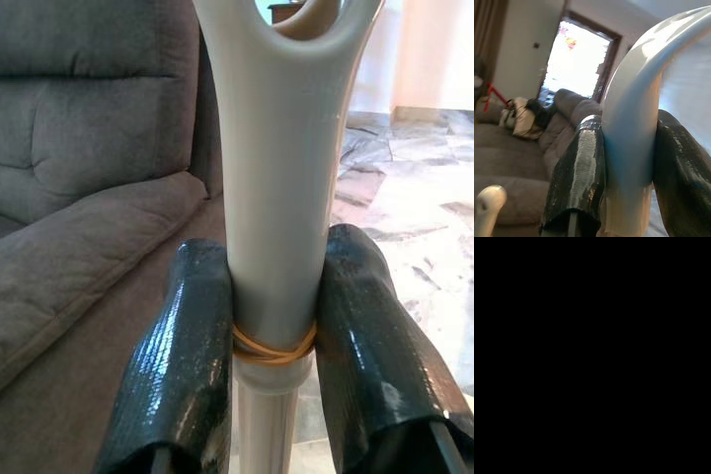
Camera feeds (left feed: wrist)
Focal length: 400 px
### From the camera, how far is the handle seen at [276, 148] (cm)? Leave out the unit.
6.5

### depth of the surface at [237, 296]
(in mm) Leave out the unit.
84

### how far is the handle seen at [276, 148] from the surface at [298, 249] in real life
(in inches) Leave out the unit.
0.8

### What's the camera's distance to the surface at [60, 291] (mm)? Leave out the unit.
556

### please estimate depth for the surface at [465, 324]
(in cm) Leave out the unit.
111.3

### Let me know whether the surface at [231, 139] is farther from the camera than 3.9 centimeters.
yep

